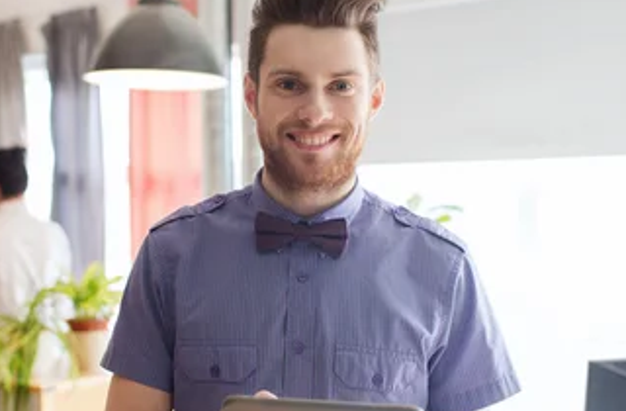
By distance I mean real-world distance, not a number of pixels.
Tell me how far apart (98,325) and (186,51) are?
3.52 feet

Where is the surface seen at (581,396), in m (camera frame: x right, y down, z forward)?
(1.39, 0.99, 5.70)

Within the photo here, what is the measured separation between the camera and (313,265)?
1.54 metres

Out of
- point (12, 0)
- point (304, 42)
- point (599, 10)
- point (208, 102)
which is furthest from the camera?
point (12, 0)

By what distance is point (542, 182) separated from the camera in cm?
590

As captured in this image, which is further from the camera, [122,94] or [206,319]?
[122,94]

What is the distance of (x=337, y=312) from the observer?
153cm

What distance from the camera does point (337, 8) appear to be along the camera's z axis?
149cm

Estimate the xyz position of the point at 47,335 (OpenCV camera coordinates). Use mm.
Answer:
(-998, 490, 4003)

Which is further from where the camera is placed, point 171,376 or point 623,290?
point 623,290

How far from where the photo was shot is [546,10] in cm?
542

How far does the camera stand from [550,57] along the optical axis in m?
5.42

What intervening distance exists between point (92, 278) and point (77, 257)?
3579 mm

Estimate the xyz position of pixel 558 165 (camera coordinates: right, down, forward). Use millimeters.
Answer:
(1287, -210, 5785)

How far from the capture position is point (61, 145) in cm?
751

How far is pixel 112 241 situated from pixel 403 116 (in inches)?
97.8

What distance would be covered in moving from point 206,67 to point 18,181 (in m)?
1.10

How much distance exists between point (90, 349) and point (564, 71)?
2.76m

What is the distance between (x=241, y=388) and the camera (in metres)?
1.50

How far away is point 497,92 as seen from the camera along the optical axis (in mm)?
5606

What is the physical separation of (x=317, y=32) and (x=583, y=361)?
460cm

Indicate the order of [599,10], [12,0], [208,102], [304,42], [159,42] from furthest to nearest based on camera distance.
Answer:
[12,0] > [208,102] > [599,10] > [159,42] > [304,42]
